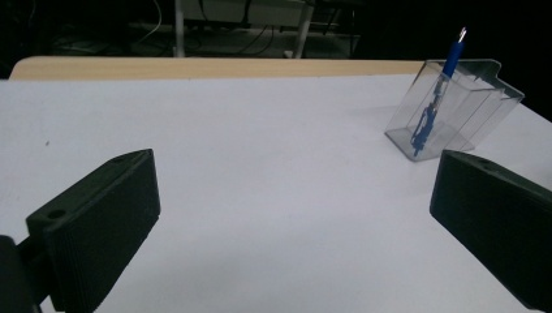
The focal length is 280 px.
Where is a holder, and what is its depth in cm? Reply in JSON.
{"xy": [478, 98], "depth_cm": 29.1}
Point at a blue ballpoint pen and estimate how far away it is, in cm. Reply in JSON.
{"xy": [425, 127], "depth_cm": 32.6}
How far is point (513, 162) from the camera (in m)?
0.387
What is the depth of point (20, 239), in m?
0.192
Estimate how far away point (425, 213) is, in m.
0.284
